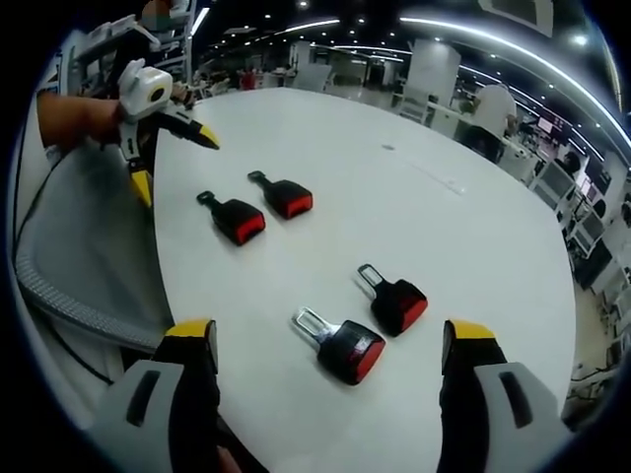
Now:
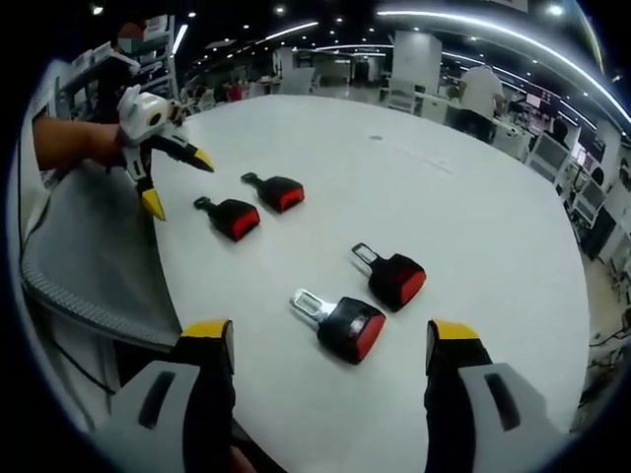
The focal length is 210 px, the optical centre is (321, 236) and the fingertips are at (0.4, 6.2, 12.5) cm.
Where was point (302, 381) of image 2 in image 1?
[299, 398]
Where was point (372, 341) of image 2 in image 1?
[370, 365]
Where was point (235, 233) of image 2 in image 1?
[238, 237]
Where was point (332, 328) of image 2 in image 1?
[333, 350]
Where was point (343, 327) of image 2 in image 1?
[345, 350]
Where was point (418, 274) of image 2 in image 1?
[421, 302]
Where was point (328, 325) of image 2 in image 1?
[330, 346]
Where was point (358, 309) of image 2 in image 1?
[360, 334]
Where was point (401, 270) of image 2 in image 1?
[405, 298]
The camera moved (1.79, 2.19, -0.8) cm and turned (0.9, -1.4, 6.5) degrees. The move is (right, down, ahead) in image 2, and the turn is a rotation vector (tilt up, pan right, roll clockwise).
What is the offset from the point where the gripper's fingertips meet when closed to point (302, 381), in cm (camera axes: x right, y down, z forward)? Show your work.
Same point in image 1: (299, 398)
Lens distortion: too large to triangulate
Depth ≈ 15.3 cm
Right of the camera ≈ -1.7 cm
Down from the camera ≈ 13.0 cm
From the fingertips = (right, down, depth) - fingertips = (-1.7, 13.0, 15.3) - (0.4, 6.2, 12.5) = (-2.1, 6.8, 2.8) cm
Between the fingers? no
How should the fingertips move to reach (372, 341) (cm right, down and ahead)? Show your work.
Same point in image 1: (370, 365)
Lens distortion: too large to triangulate
Depth ≈ 16.7 cm
Right of the camera ≈ 4.6 cm
Down from the camera ≈ 9.4 cm
From the fingertips = (right, down, depth) - fingertips = (4.6, 9.4, 16.7) - (0.4, 6.2, 12.5) = (4.2, 3.2, 4.2) cm
Between the fingers? no
